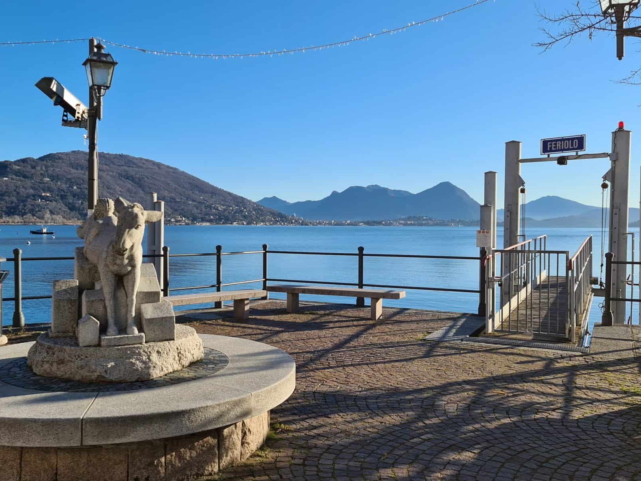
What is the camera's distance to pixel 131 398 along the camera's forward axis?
3.23 meters

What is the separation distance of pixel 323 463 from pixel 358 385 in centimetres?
188

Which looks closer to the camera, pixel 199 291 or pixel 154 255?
pixel 154 255

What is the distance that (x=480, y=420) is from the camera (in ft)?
14.1

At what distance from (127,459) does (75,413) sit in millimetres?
405

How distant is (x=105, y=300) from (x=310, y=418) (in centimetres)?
187

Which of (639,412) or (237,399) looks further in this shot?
(639,412)

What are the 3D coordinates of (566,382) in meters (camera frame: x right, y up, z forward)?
(2.44, -1.41, 5.47)

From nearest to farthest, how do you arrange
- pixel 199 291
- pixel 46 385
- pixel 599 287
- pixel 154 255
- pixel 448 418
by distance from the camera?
1. pixel 46 385
2. pixel 448 418
3. pixel 154 255
4. pixel 599 287
5. pixel 199 291

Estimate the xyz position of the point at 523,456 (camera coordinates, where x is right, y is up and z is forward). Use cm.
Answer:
(133, -143, 360)

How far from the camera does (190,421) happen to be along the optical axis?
3.04 metres

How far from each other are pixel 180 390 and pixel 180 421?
0.45 metres

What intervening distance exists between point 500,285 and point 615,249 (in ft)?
14.5

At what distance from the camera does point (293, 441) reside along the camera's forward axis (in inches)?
148

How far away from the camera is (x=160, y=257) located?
9.25 metres

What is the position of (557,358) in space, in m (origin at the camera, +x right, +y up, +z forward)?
(2.77, -1.39, 6.44)

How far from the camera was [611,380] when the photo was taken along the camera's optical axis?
553 centimetres

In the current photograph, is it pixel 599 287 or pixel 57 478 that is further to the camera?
pixel 599 287

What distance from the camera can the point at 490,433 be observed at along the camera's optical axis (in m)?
4.01

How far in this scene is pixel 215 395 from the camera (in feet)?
10.9

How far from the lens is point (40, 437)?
110 inches

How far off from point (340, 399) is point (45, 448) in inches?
100

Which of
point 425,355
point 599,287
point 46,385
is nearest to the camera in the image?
point 46,385
